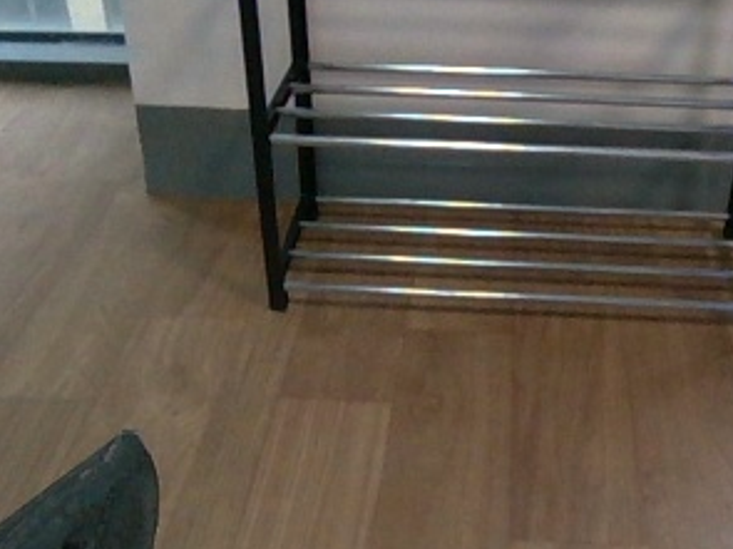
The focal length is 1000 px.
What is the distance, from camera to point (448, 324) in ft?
3.053

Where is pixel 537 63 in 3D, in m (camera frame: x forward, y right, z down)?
(1.034, 0.182, -0.223)

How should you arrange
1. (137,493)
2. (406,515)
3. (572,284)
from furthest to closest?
(572,284), (406,515), (137,493)

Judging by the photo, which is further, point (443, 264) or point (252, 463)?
point (443, 264)

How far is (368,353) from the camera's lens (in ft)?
2.961

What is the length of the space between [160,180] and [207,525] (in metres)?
0.538

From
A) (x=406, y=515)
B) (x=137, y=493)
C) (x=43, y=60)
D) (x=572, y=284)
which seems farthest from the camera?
(x=43, y=60)

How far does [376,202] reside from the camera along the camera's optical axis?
1.090 m

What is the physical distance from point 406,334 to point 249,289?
6.88 inches

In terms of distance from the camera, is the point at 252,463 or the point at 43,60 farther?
the point at 43,60

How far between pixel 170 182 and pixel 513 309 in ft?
1.502

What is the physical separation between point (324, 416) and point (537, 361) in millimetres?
196

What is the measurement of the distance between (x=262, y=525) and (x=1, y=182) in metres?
0.673

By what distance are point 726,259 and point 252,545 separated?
0.568 m

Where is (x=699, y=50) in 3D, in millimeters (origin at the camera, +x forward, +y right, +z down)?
(992, 343, -231)

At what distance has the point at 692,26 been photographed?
98.0 centimetres

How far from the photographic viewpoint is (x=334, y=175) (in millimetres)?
1139

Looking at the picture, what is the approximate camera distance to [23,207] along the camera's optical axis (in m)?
1.174

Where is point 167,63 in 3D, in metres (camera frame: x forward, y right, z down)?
(1.102, -0.214, -0.231)

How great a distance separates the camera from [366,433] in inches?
32.10

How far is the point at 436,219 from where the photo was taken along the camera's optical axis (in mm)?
1106

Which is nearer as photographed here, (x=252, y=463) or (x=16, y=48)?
(x=252, y=463)

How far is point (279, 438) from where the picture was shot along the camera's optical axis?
817 millimetres
